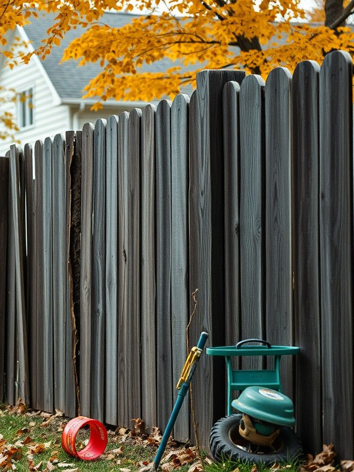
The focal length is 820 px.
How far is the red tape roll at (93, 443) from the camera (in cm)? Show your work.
Edge pixels: (61, 438), (107, 438)
Real span ≈ 27.6 cm
Span in the image = 107 - 61 = 46 px
Depth = focal length × real span / span in the image = 820 × 27.6 / 46 = 492.0 cm
